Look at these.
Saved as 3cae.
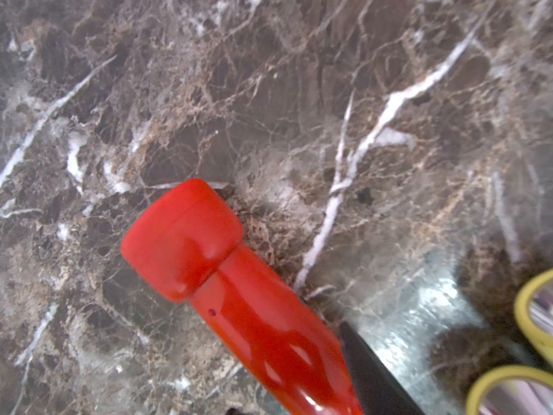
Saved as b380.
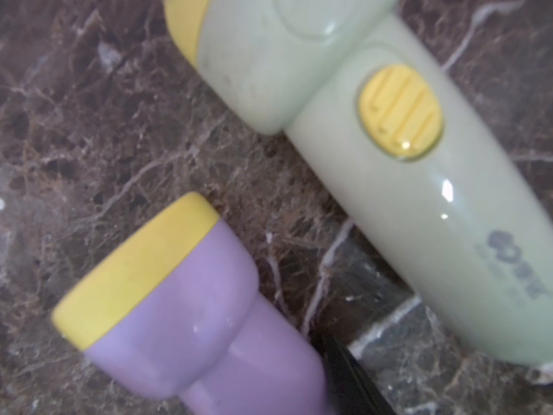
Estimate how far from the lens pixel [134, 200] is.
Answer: Around 8.8 cm.
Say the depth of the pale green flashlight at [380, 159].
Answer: Around 5.7 cm.
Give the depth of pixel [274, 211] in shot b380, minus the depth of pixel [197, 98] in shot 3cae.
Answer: -3.5 cm.
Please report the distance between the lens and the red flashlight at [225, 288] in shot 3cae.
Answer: Around 9.6 cm.
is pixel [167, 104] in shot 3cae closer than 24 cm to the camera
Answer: Yes.
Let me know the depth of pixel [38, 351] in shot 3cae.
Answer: Around 13.2 cm.
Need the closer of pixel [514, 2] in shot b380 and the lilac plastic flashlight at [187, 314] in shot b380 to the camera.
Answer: The lilac plastic flashlight at [187, 314] in shot b380.
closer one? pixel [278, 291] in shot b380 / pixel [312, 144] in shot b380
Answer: Pixel [312, 144] in shot b380.
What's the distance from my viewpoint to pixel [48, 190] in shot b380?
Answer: Around 8.7 cm.
